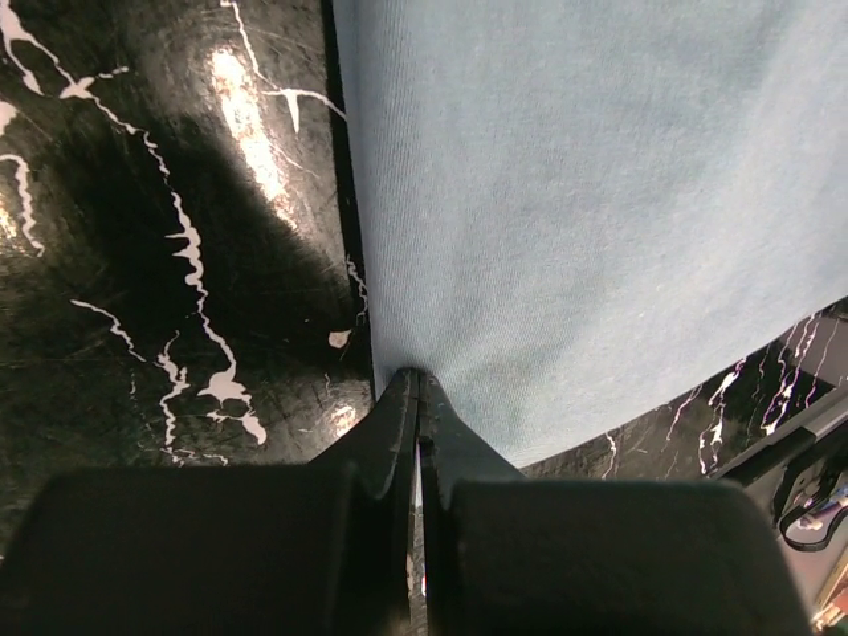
How far away is the fabric seen at (602,184) from the hand's fingertips? Measured from the fingertips, the fabric seen at (602,184) is 7.6 centimeters away.
